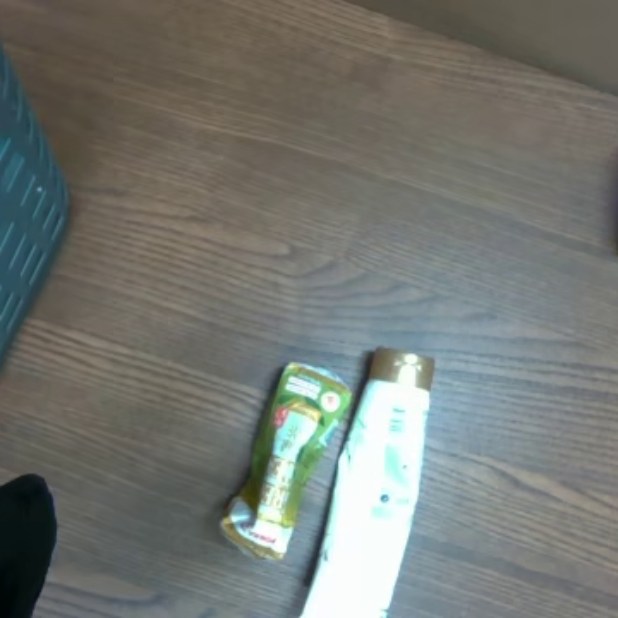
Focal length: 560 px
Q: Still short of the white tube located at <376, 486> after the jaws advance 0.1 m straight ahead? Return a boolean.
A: true
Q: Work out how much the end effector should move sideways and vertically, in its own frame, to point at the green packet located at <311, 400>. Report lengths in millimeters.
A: 17 mm left, 161 mm down
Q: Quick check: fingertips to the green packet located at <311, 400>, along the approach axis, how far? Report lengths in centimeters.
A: 25.9 cm
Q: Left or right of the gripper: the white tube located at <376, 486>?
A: right
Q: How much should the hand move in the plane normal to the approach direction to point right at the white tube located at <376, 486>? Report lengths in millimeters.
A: 30 mm right, 222 mm down
